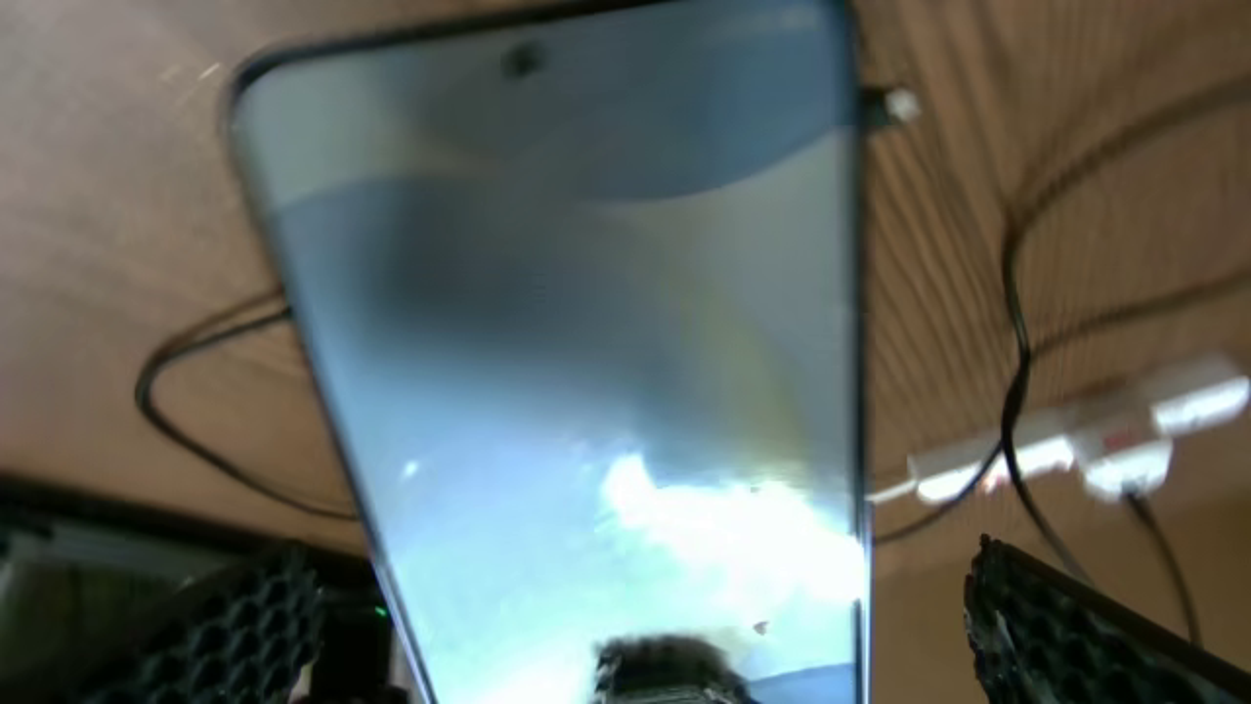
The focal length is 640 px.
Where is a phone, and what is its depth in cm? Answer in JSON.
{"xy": [554, 182], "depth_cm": 7.4}
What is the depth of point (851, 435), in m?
0.086
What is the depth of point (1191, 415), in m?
0.414
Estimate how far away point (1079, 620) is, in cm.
7.4
